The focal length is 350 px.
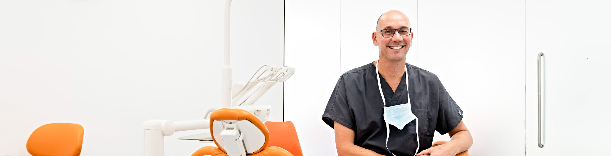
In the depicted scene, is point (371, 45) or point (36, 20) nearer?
point (36, 20)

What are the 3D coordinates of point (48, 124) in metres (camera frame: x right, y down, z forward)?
(-1.33, 0.24, 1.83)

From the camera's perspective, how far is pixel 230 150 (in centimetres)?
116

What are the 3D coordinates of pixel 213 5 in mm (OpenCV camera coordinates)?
(-681, -532, 2605)

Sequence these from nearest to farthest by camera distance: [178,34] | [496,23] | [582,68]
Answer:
1. [582,68]
2. [496,23]
3. [178,34]

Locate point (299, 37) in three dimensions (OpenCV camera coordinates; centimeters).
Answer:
(-5, -33, 285)

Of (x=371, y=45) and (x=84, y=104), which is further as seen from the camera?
(x=371, y=45)

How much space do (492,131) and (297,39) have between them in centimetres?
155

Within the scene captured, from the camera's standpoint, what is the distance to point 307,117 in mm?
2791

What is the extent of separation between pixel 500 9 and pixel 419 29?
1.56ft

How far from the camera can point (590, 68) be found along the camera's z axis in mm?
1598

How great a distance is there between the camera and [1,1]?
172cm

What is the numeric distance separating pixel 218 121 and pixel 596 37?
166 cm

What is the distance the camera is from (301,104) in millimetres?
2836

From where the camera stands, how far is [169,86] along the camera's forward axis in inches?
92.5

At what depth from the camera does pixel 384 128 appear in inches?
66.6

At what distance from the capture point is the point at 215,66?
2621 mm

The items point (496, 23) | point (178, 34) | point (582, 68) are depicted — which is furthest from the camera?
point (178, 34)

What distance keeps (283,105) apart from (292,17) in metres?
0.73

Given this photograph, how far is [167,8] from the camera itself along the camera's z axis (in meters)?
2.33

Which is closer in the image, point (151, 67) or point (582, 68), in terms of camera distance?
point (582, 68)

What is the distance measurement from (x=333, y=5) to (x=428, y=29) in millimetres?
762

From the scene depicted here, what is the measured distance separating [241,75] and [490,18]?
178 cm
